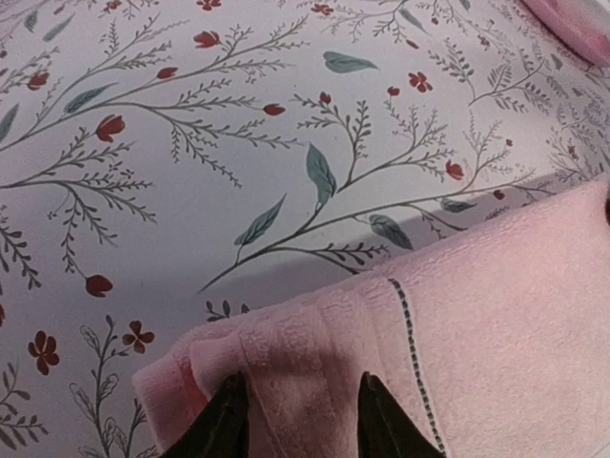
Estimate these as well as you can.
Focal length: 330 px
the spot at x=488, y=392 vs the spot at x=433, y=227, which is further away The spot at x=433, y=227 is farther.
What is the distance between the camera and the spot at x=218, y=108? In inches, please. Approximately 5.7 inches.
Depth reading at the spot at x=335, y=141? In inches, please. Depth: 5.8 inches.
Is the spot at x=193, y=52 less than 12 inches away from where the picture was taken? yes
depth of the spot at x=353, y=208
In inches, please. 5.4 inches or so.
Work out how far the spot at x=353, y=208 is from the spot at x=272, y=126. In inches, please. I'd say 2.1 inches.
